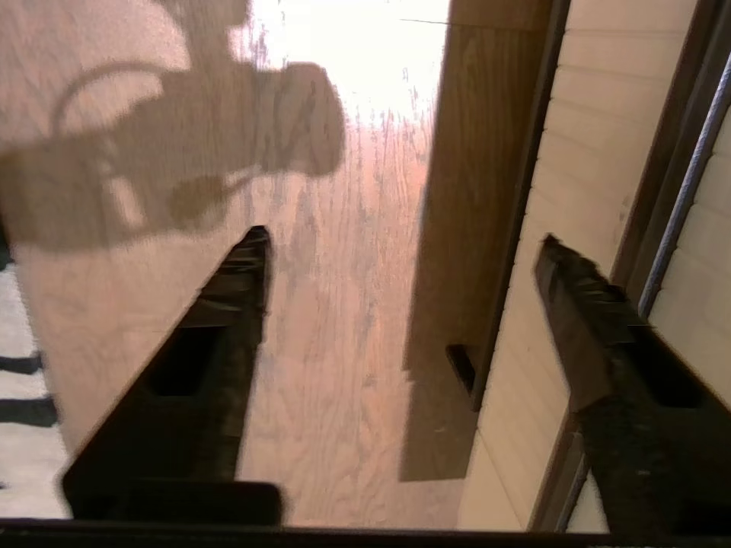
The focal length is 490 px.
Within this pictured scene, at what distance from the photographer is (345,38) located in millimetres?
414

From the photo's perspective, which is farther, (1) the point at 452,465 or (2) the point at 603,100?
(1) the point at 452,465

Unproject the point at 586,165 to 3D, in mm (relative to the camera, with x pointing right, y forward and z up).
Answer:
(132, 292, 65)

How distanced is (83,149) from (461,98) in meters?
0.340

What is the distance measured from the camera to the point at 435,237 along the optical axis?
506 millimetres

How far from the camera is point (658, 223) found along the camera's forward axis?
0.221m

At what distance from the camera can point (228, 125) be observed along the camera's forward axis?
0.434 metres

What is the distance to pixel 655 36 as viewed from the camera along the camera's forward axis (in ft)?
0.766

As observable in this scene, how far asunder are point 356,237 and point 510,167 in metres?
0.166

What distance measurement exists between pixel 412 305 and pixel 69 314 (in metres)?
0.356

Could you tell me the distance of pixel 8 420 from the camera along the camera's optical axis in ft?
1.753

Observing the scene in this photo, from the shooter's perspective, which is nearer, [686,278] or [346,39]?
[686,278]

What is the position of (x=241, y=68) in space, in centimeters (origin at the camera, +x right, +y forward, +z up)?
(-10.6, 41.5, 17.5)

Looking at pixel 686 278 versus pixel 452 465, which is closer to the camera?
pixel 686 278

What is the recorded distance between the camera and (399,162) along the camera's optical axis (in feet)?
1.531

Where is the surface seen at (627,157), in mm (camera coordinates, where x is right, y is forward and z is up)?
(136, 254, 61)

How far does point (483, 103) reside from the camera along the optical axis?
1.478 ft

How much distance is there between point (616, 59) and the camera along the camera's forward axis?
264mm

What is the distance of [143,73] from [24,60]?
9.2 centimetres

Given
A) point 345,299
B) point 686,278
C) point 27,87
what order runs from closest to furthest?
1. point 686,278
2. point 27,87
3. point 345,299

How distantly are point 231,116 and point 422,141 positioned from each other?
0.574 feet

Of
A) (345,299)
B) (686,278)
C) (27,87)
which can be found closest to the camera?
(686,278)

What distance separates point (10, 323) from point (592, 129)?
548 millimetres
